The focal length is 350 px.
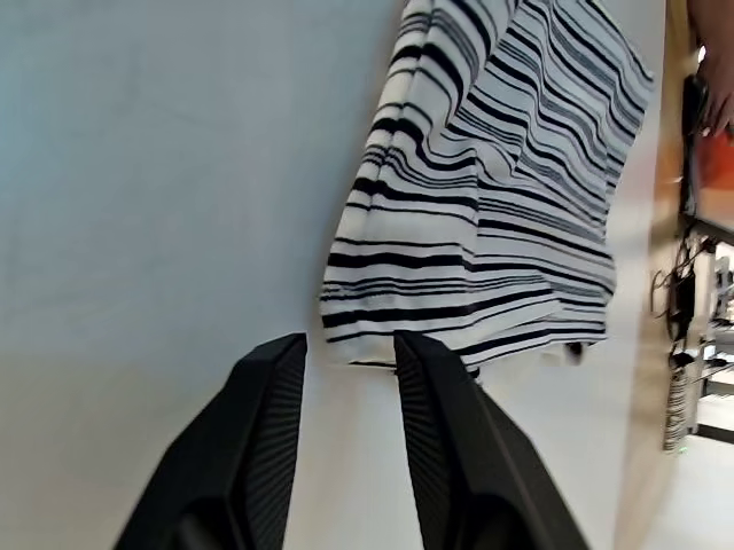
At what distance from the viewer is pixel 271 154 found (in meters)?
0.109

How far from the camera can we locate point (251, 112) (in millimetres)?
105

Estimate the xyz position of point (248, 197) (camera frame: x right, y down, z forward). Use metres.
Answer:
(-0.035, -0.031, 0.106)

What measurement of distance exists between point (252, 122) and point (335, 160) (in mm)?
29

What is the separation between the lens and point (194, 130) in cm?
9.6

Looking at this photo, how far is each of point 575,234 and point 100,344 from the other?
270 mm

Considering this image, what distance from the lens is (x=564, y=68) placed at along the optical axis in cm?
21.3

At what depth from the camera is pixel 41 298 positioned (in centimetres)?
7.8

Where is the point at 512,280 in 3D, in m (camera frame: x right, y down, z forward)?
(0.083, -0.012, 0.194)

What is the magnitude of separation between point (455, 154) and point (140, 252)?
12.4 cm

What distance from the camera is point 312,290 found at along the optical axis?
0.119 m

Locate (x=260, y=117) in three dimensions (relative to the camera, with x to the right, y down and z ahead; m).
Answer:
(-0.031, -0.056, 0.107)

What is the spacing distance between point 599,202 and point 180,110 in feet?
0.940

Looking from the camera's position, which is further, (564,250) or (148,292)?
(564,250)

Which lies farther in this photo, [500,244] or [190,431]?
[500,244]

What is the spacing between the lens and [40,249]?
77 mm

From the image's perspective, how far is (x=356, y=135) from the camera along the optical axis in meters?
0.127

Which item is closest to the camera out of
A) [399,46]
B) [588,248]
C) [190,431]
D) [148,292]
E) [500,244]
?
[190,431]

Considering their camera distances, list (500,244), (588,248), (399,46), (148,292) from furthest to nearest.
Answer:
(588,248) → (500,244) → (399,46) → (148,292)

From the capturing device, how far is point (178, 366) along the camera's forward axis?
9.6 centimetres

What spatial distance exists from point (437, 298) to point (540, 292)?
0.112 metres

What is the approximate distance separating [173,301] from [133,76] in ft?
0.187

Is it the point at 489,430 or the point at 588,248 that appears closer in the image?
the point at 489,430
